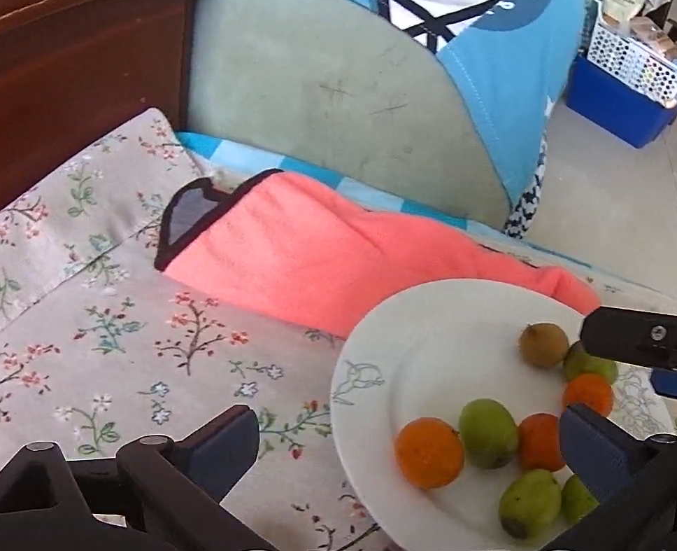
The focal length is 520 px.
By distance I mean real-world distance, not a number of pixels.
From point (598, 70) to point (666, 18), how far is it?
960 millimetres

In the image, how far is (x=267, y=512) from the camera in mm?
213

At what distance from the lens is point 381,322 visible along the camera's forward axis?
28.9 cm

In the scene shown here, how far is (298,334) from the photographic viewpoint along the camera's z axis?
29.7 centimetres

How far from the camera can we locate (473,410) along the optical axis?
24.1cm

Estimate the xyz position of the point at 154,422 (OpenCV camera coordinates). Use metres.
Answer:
(-0.092, 0.070, 0.238)

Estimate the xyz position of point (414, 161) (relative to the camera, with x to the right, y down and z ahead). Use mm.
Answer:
(61, -94, 421)

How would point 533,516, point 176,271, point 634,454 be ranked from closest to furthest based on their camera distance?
point 634,454
point 533,516
point 176,271

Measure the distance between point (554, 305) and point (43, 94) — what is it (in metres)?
0.365

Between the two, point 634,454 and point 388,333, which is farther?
point 388,333

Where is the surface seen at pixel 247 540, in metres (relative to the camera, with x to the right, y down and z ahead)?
(-0.014, 0.038, 0.068)

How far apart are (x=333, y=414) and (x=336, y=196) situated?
185mm

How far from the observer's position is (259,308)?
0.296m

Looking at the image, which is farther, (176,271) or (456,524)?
(176,271)

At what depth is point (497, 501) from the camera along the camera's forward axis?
22.5 centimetres

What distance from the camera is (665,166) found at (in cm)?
148.0

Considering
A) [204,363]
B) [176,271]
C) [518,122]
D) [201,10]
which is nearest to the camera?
[204,363]

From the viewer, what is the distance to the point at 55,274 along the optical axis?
0.296 metres

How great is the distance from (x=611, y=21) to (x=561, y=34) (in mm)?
1420

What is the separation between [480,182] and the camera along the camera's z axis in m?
0.407

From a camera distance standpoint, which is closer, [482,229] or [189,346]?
[189,346]

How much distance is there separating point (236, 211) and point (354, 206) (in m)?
0.104

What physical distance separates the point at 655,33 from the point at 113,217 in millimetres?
1717
